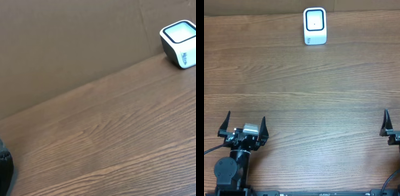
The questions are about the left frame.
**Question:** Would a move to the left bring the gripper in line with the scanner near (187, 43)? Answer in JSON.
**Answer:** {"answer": false}

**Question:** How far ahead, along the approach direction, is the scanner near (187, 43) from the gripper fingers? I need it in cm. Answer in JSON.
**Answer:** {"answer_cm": 38.4}

